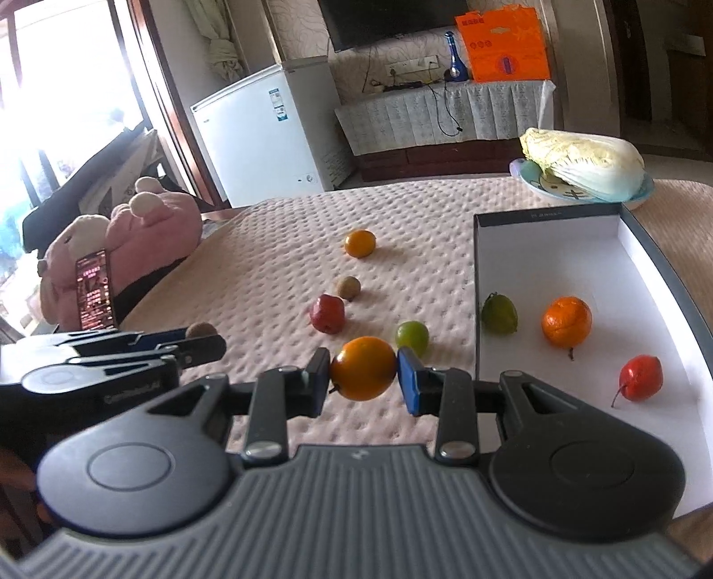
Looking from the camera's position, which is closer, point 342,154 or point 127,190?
point 127,190

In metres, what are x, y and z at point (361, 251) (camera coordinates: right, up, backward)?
(-0.001, 0.027, -0.394)

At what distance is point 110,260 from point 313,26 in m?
2.174

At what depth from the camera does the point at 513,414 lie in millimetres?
69

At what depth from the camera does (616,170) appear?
11.63 inches

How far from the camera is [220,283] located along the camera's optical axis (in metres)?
0.450

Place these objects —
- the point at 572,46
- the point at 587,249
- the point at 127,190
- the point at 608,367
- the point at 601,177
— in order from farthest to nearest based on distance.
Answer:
the point at 572,46
the point at 127,190
the point at 601,177
the point at 587,249
the point at 608,367

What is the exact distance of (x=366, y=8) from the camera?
156.7 cm

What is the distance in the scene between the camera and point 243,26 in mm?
1924

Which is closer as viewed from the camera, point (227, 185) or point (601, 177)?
point (601, 177)

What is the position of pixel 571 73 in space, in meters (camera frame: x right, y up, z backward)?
(1.216, 1.168, -1.366)

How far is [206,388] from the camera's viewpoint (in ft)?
0.258

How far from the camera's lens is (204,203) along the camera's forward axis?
140.7 cm

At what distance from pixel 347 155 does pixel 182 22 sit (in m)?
1.758

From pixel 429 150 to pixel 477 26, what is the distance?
753mm

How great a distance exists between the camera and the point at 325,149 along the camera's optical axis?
187.7 centimetres

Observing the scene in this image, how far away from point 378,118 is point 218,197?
134.7cm

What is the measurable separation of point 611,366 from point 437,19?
205.2 cm

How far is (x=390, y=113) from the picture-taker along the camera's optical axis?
1665 millimetres

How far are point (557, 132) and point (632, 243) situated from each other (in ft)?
0.708

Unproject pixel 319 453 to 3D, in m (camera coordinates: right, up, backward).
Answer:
(-0.008, -0.033, -0.055)

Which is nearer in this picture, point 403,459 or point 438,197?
point 403,459

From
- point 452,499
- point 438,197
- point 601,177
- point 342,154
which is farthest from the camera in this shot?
point 342,154
